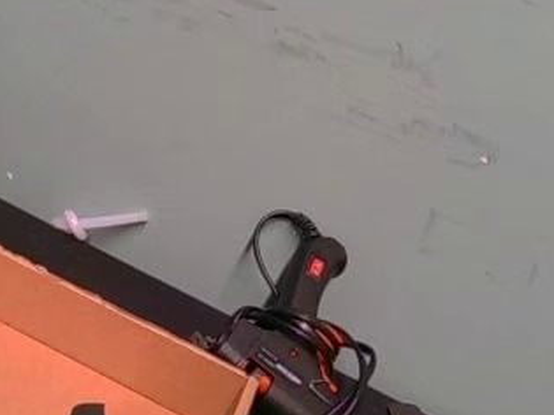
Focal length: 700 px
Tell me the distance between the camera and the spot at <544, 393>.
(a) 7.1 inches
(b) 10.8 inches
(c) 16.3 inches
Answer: c
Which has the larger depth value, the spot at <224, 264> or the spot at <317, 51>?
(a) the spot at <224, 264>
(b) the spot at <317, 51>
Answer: a
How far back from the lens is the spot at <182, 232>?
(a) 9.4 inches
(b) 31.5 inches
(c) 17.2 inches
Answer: c
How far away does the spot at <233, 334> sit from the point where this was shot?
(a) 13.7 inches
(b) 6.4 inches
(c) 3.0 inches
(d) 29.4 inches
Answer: a
